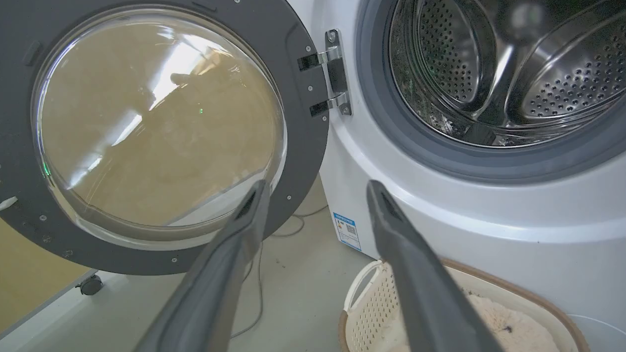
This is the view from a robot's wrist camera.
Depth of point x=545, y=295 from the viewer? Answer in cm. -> ~33.8 centimetres.
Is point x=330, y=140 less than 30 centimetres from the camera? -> No.
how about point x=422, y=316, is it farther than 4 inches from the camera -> No.
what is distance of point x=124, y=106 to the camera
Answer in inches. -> ~10.7 inches.
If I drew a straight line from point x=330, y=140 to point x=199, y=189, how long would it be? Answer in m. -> ~0.262 metres.
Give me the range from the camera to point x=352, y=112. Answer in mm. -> ~433 millimetres.
